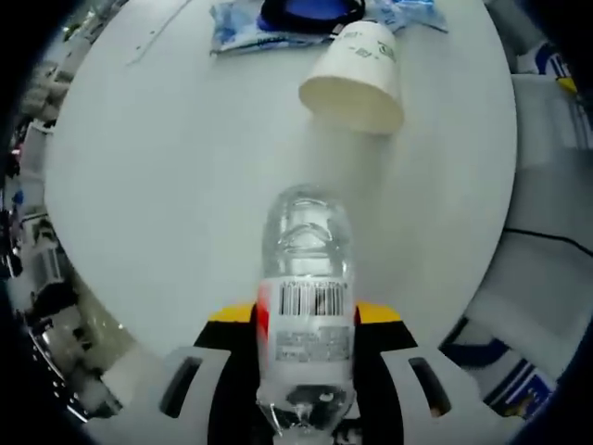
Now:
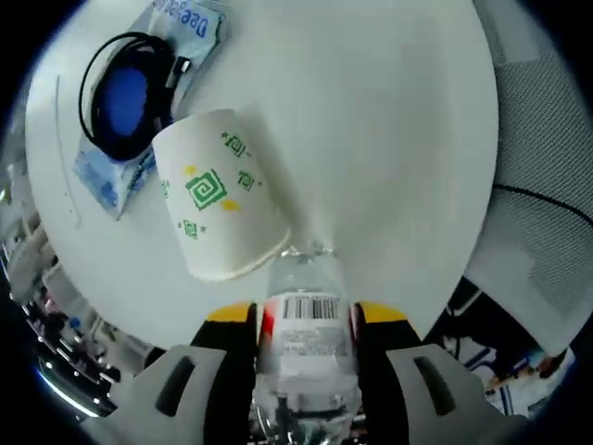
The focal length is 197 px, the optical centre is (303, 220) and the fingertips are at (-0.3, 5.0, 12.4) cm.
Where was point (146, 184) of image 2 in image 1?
[273, 51]
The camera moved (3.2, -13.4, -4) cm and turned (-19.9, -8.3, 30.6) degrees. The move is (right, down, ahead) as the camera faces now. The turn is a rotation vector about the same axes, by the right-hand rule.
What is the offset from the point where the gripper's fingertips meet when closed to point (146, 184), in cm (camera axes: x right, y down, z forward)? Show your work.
Match in image 1: (273, 51)
Lens distortion: too large to triangulate
Depth by eye ≈ 13.6 cm
Right of the camera ≈ -14.5 cm
Down from the camera ≈ -3.3 cm
Offset = (right, down, depth) - fingertips = (-14.5, -3.3, 13.6) - (-0.3, 5.0, 12.4) = (-14.2, -8.3, 1.2) cm
Is that point where the fingertips would close? no
